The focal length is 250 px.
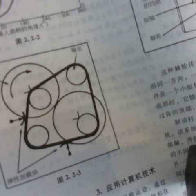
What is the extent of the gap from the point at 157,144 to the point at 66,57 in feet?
0.186

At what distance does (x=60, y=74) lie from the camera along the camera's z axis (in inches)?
4.26

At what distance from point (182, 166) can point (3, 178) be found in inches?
3.06

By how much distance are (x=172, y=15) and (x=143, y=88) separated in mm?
38

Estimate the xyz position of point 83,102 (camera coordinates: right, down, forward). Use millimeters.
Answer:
(-7, 2, 108)

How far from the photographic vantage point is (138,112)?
111 millimetres

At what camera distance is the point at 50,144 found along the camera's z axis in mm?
106

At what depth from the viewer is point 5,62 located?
107 mm

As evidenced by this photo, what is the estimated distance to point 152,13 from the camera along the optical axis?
0.116 meters

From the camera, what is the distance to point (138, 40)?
0.371 ft

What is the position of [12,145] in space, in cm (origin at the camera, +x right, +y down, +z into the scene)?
(-3.5, 2.0, 10.5)

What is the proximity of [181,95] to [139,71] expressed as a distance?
2.3 centimetres

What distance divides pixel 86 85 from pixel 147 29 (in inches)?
1.53

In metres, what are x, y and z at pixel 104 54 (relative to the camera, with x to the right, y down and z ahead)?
(0.003, -0.019, 0.111)

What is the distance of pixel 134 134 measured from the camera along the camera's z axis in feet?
0.361

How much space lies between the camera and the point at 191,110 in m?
0.114

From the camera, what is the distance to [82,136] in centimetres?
10.7

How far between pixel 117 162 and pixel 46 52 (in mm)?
57
